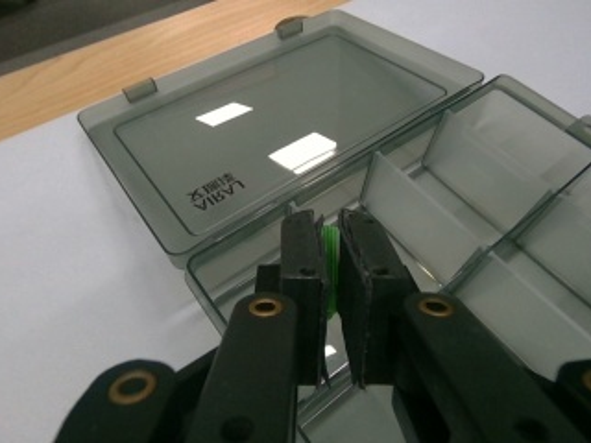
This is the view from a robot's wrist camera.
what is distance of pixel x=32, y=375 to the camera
16.2 centimeters
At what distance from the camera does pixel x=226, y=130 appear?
23.4 centimeters
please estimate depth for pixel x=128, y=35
33.0 centimeters
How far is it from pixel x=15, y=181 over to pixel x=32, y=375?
11.1 centimeters
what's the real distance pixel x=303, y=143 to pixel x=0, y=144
17.8 centimeters
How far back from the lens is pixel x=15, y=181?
21.6 centimeters
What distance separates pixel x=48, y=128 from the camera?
23.9 centimeters
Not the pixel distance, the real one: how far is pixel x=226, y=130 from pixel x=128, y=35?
17.1 centimeters
